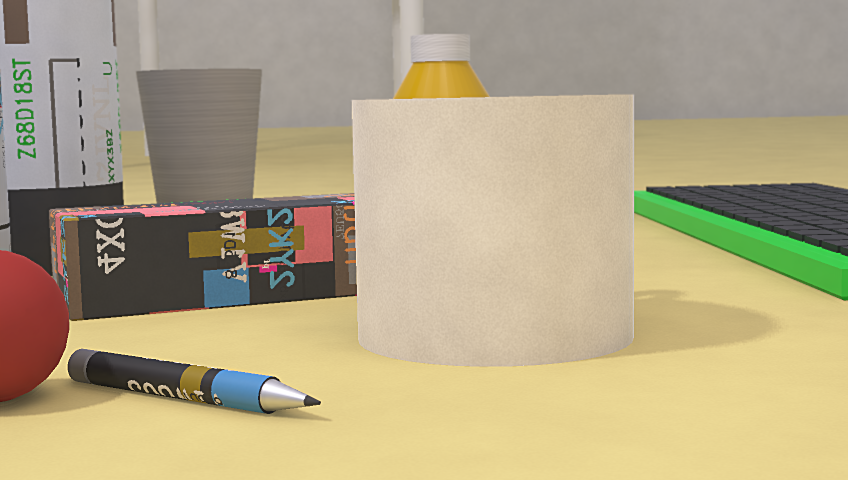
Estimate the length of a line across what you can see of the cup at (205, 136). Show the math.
Real size ≈ 5.9 cm
Edge pixels: (146, 136), (256, 136)
Size in pixels = 256 - 146 = 110 px
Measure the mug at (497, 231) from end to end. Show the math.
Real size ≈ 8.5 cm
Edge pixels: (355, 234), (633, 229)
Size in pixels = √((633 - 355)² + (234 - 229)²) = 278 px
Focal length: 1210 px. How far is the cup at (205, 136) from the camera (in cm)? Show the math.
Distance from the camera = focal length · real size / size in pixels = 1210 · 5.9 / 110 = 64.9 cm
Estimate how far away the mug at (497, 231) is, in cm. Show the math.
Distance from the camera = focal length · real size / size in pixels = 1210 · 8.5 / 278 = 37.0 cm
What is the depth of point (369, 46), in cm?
362.6
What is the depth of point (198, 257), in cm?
44.7
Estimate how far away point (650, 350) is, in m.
0.362
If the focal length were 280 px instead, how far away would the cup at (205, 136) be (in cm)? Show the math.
Distance from the camera = focal length · real size / size in pixels = 280 · 5.9 / 110 = 15.0 cm
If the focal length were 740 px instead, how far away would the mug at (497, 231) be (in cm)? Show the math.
Distance from the camera = focal length · real size / size in pixels = 740 · 8.5 / 278 = 22.6 cm
